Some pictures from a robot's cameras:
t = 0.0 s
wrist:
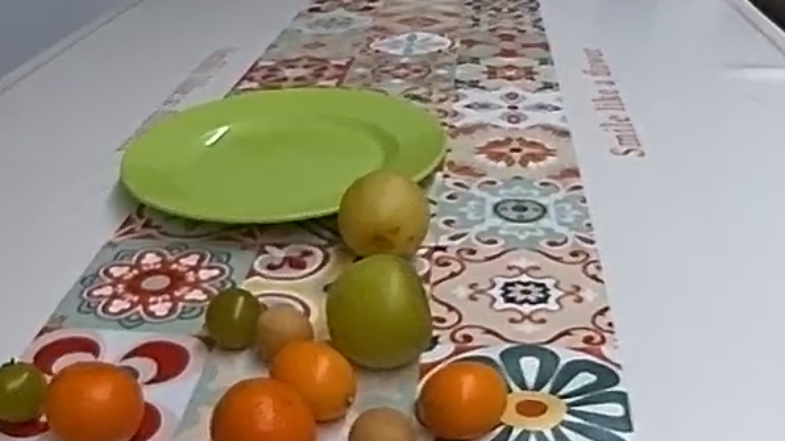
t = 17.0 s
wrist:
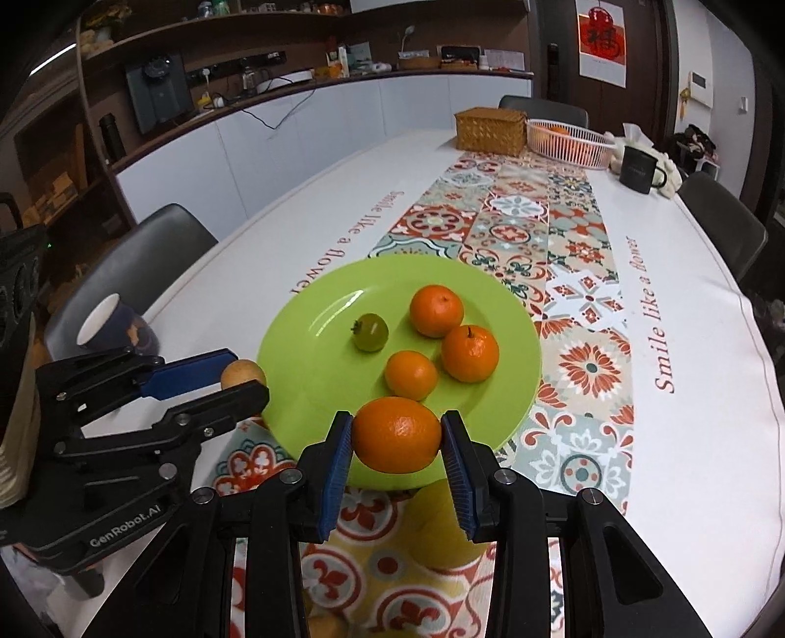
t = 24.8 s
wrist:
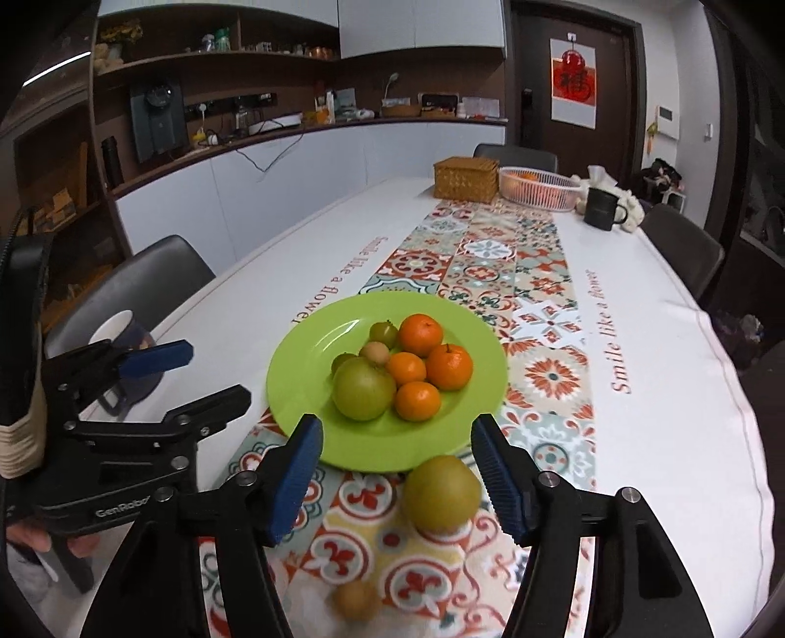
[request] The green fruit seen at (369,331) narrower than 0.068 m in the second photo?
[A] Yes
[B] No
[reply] [A] Yes
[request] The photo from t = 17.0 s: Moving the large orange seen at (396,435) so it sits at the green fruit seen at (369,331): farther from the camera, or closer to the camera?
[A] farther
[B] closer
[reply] [A] farther
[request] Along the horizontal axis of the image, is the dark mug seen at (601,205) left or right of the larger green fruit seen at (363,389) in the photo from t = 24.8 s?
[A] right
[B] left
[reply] [A] right
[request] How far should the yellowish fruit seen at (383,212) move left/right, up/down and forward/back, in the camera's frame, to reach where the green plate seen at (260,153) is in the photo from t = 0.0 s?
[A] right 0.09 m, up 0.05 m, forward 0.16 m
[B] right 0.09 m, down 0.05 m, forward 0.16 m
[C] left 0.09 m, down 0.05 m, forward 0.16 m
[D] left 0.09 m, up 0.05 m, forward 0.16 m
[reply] [D] left 0.09 m, up 0.05 m, forward 0.16 m
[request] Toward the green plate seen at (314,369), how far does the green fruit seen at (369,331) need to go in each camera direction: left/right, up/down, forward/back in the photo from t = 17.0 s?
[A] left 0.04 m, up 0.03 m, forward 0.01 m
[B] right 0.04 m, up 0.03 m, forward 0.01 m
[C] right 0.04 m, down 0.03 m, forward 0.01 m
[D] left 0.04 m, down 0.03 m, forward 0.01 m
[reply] [D] left 0.04 m, down 0.03 m, forward 0.01 m
